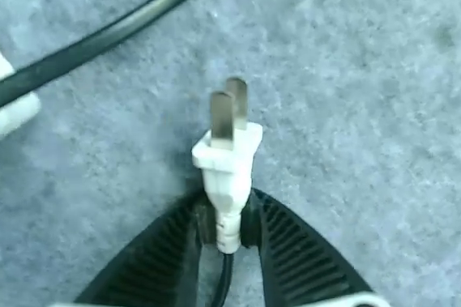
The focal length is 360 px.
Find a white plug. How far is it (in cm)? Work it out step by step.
Location: (226, 150)
Endpoints: (193, 157), (251, 169)
Size in pixels = sqrt((251 - 193)^2 + (169 - 157)^2) = 59 px
True size: about 1.6 cm
Distance from the camera = focal length * true size / size in pixels = 360 * 1.6 / 59 = 9.8 cm
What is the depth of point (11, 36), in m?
0.09
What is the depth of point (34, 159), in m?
0.10
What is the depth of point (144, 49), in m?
0.10
